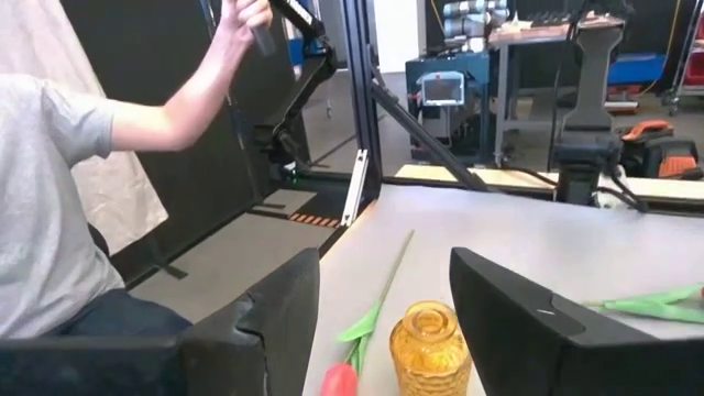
Question: The gripper needs to line up with the yellow vase; what side-to-side move does that take (m)?
Answer: Right by 0.051 m

Question: Based on the wrist camera, what up or down move of the end effector aligns it with the yellow vase (m)?
Answer: Down by 0.159 m

Question: how far do the fingers have to go forward to get to the yellow vase
Give it in m.
Answer: Approx. 0.135 m

